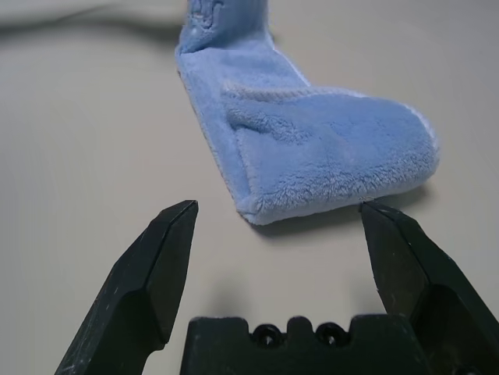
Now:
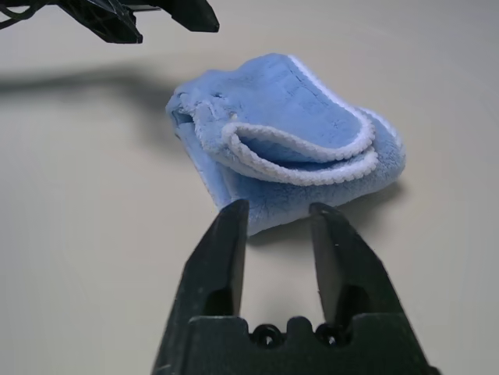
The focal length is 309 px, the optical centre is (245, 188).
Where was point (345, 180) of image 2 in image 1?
moved
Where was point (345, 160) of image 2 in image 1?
moved
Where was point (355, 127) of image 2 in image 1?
moved
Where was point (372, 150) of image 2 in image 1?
moved
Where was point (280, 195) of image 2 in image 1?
moved
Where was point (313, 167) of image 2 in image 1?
moved
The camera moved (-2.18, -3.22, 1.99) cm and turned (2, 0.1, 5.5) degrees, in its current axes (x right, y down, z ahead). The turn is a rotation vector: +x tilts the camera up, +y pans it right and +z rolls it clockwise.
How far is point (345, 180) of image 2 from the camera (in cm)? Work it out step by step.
Same point in image 1: it moved, so can't triangulate
Depth: about 18.3 cm
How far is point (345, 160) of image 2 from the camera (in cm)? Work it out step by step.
Same point in image 1: it moved, so can't triangulate
Depth: about 18.9 cm
